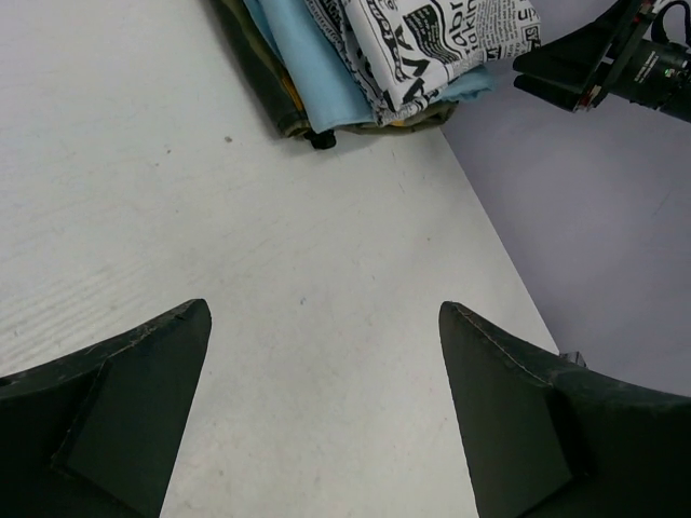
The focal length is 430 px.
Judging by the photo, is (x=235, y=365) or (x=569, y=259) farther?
(x=569, y=259)

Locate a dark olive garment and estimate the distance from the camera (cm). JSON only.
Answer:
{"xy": [259, 77], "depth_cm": 35.7}

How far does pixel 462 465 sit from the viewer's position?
0.412 meters

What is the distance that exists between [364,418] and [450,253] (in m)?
0.261

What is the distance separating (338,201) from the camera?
40.6 cm

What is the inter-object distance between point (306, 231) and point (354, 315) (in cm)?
8.5

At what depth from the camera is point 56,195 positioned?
23.4 cm

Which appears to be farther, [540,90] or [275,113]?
[540,90]

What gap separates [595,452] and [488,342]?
1.73 inches

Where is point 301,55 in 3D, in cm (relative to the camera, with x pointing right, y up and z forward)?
(-2.9, 17.0, 34.4)

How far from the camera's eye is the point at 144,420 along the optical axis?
4.04 inches

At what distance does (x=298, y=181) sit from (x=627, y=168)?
18.53 inches

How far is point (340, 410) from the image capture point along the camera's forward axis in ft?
1.075

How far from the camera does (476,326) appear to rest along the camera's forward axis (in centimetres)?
11.4

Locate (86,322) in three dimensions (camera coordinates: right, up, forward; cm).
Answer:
(-13.4, -3.2, 22.5)

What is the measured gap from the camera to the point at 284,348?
0.309m

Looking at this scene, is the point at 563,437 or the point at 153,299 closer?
the point at 563,437

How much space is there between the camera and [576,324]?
2.301ft
